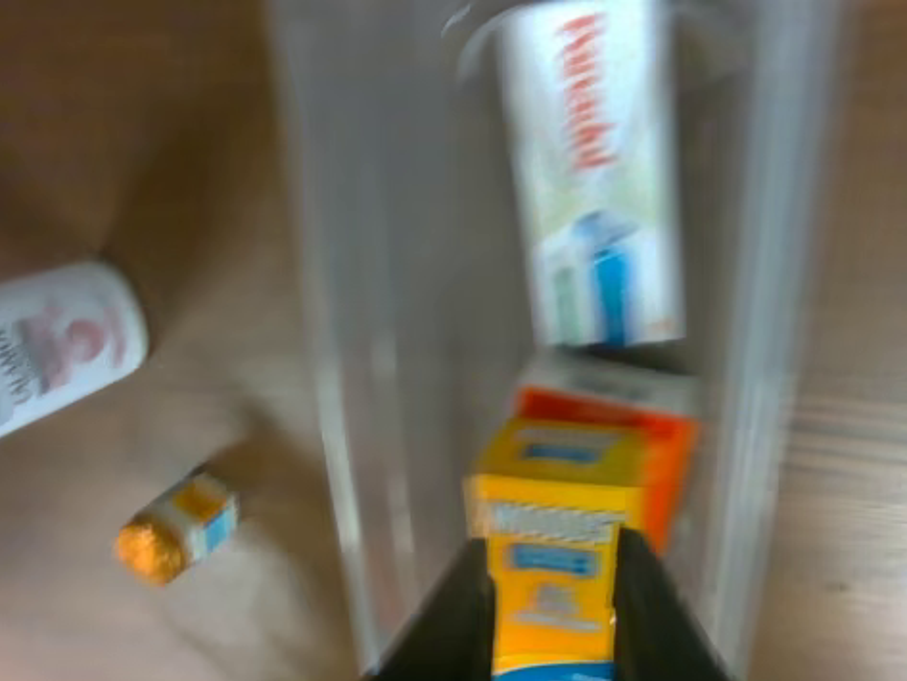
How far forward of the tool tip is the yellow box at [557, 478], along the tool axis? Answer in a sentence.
The approach depth from the fingertips to the yellow box at [557, 478] is about 9.6 cm.

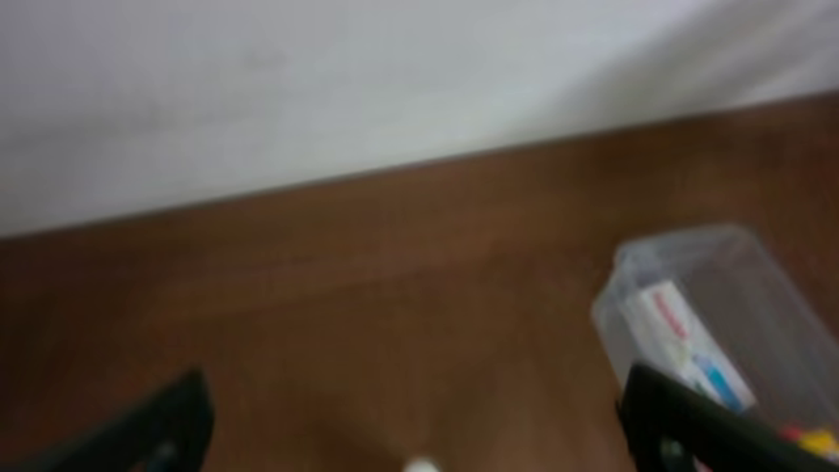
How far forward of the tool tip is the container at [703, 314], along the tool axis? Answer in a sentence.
The approach depth from the fingertips to the container at [703, 314] is about 27.7 cm.

